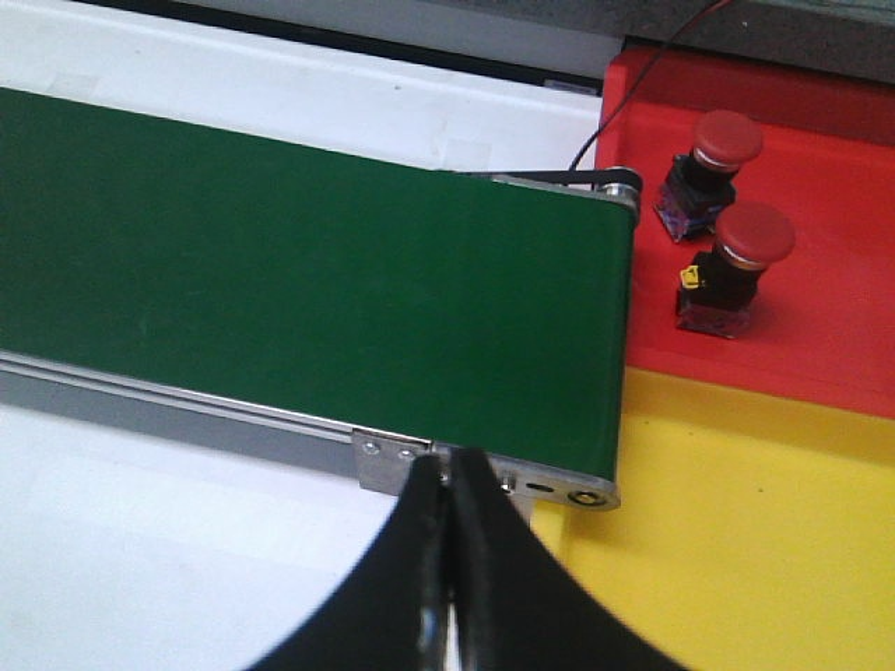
Estimate the red button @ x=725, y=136's position minus the fingertip point, component-wise along the camera axes x right, y up, z backward, in metres.
0.150, 0.131, -0.260
